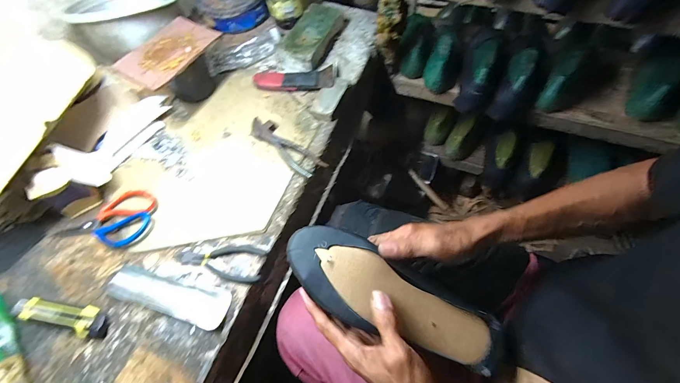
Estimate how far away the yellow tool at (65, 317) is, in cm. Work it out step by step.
Edges: (11, 311), (108, 326)
Real size parallel to the image plane ≈ 15.1 cm
Apparent size = √((108 - 11)² + (326 - 311)²) = 98 px
Focal length ≈ 300 px
Distance from the camera = focal length × real size / apparent size = 300 × 15.1 / 98 = 46.2 cm
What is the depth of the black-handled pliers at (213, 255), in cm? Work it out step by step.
Edges: (177, 255), (260, 275)
Real size parallel to the image plane ≈ 13.7 cm
Apparent size = √((260 - 177)² + (275 - 255)²) = 85 px
Distance from the camera = focal length × real size / apparent size = 300 × 13.7 / 85 = 48.4 cm
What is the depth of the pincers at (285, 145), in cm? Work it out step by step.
Edges: (255, 117), (320, 166)
Real size parallel to the image plane ≈ 15.8 cm
Apparent size = √((320 - 255)² + (166 - 117)²) = 81 px
Distance from the camera = focal length × real size / apparent size = 300 × 15.8 / 81 = 58.5 cm
